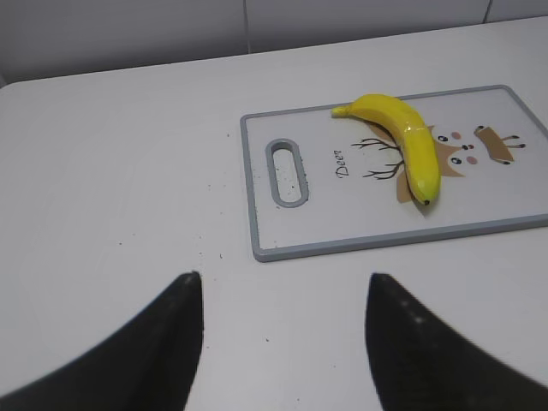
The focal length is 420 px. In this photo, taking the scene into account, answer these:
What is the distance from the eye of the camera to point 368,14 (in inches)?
26.64

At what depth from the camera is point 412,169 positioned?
1.418 ft

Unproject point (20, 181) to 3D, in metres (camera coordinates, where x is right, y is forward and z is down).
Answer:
(-0.297, 0.497, -0.011)

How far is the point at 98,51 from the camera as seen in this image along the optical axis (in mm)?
659

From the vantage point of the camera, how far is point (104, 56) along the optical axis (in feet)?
2.185

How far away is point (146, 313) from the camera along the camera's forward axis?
0.305 ft

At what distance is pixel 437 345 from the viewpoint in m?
0.081

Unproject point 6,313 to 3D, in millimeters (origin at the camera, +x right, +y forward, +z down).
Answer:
(-242, 383, 111)

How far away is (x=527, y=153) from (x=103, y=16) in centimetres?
59.5

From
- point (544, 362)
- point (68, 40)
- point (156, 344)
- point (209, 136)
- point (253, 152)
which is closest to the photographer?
point (156, 344)

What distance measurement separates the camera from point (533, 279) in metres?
0.380

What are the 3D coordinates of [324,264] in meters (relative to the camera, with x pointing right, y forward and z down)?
(0.048, 0.399, 0.069)

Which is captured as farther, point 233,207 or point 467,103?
point 467,103

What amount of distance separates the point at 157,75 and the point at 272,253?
0.373 metres

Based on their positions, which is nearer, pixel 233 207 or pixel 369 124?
pixel 233 207

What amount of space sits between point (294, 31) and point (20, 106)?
0.420m

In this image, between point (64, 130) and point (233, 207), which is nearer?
point (233, 207)

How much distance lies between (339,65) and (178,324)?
1.935 feet

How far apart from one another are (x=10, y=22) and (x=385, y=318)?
27.75 inches

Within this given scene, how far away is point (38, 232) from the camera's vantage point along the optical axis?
0.444 m

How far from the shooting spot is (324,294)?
37.8cm

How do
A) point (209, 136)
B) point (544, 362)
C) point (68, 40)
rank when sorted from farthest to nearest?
point (68, 40) > point (209, 136) > point (544, 362)

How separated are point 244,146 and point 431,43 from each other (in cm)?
36.3
